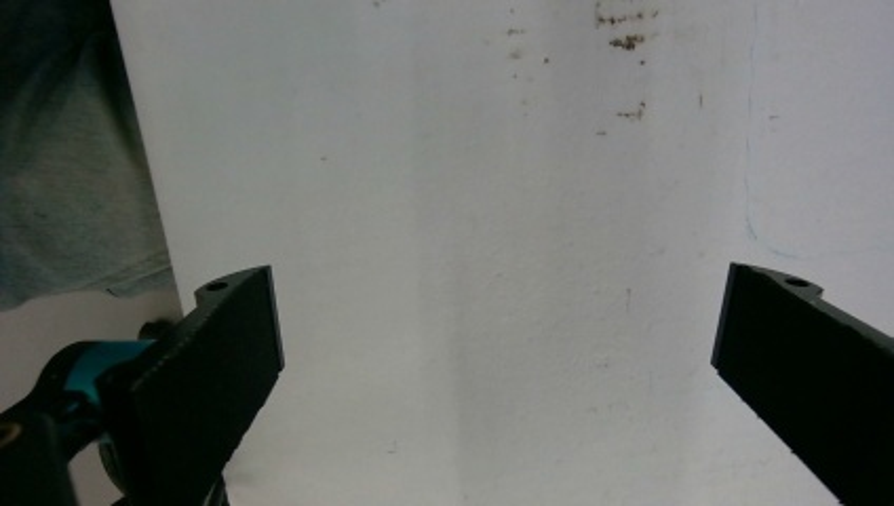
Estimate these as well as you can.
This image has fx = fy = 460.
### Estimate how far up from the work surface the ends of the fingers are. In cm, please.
Approx. 12.4 cm

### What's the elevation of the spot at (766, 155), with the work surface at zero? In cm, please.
Approx. 0.0 cm

